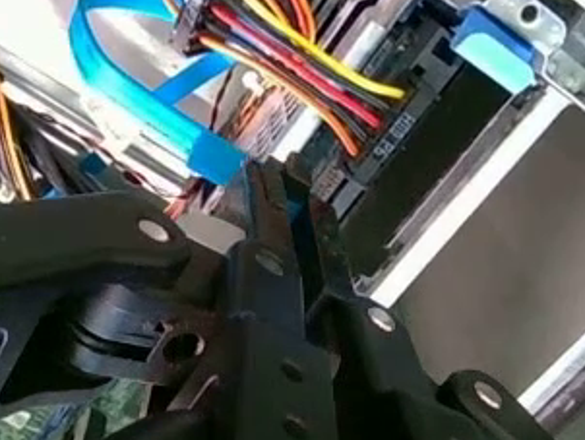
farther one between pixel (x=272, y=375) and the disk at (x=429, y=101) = The disk at (x=429, y=101).
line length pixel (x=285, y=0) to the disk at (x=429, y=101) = 6 centimetres.
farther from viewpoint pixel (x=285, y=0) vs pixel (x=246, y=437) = Pixel (x=285, y=0).
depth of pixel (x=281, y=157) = 18 centimetres.
